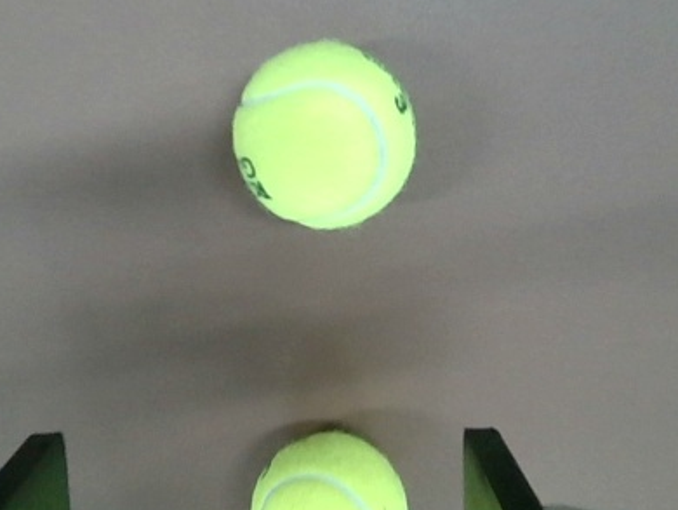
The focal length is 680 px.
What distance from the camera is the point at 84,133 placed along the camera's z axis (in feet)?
0.909

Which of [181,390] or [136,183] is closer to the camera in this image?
[136,183]

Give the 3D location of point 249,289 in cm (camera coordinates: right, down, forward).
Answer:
(-4.0, 1.5, 30.1)

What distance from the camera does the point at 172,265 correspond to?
0.973 feet

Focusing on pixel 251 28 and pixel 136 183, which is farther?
pixel 136 183

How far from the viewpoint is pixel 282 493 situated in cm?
28.3

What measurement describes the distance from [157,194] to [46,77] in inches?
2.62

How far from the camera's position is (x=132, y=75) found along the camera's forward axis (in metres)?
0.269

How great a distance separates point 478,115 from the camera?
0.904ft

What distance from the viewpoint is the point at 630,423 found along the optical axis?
0.322 m

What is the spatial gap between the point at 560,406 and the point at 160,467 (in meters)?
0.191

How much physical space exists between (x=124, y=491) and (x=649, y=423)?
0.825ft

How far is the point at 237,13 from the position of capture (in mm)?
261

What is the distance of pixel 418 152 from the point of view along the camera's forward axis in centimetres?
28.1

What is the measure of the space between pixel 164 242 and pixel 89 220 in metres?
0.034

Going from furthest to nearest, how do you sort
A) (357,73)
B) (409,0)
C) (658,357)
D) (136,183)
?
(658,357) → (136,183) → (409,0) → (357,73)

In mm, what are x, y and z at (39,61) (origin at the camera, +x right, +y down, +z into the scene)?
(-124, -80, 267)

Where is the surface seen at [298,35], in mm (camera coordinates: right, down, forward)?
(-17, -88, 265)

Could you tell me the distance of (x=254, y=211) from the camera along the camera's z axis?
28.9 cm

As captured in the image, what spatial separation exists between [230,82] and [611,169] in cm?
16.2

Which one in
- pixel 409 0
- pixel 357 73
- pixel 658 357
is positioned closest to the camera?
pixel 357 73

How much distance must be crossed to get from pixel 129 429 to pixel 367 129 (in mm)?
194
